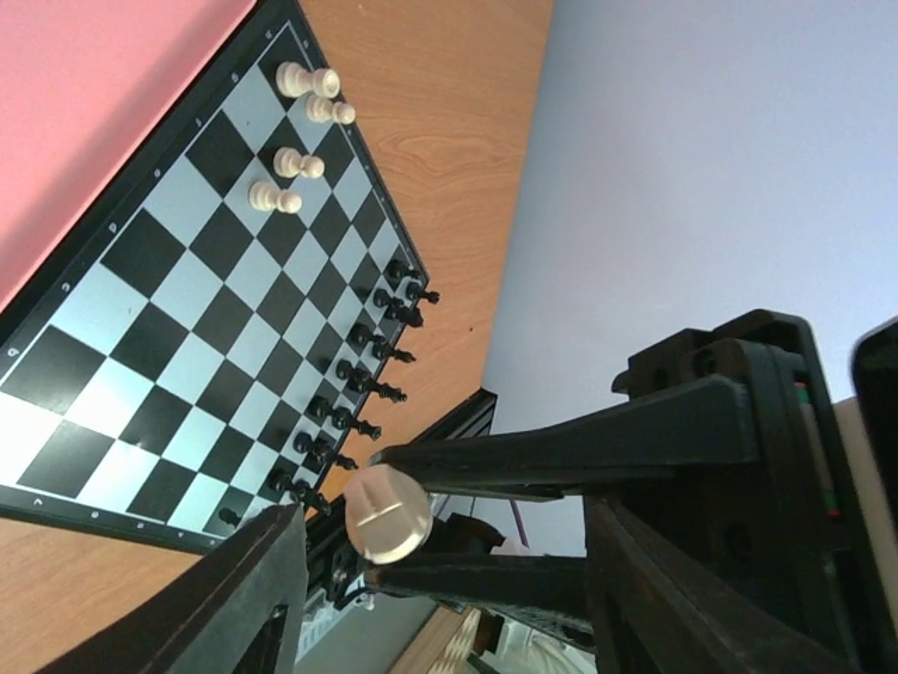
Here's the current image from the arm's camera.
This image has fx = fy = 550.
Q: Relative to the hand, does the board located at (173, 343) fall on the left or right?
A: Left, as far as I can tell.
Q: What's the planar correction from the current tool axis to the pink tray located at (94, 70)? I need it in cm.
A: The alignment correction needed for the pink tray located at (94, 70) in the end effector's frame is 14.5 centimeters left and 7.8 centimeters up.
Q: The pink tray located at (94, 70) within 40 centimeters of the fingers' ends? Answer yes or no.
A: Yes
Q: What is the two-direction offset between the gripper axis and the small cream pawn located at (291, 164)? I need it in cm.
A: Move the gripper 8.7 centimeters left and 3.2 centimeters up.
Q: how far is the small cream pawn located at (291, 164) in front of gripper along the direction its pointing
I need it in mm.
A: Approximately 242 millimeters.
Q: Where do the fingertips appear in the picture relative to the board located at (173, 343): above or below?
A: In the picture, the fingertips are below the board located at (173, 343).
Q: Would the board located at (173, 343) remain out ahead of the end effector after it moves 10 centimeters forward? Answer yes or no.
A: Yes
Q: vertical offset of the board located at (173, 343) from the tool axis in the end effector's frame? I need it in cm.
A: In the gripper frame, the vertical correction needed to align with the board located at (173, 343) is 4.8 centimeters down.
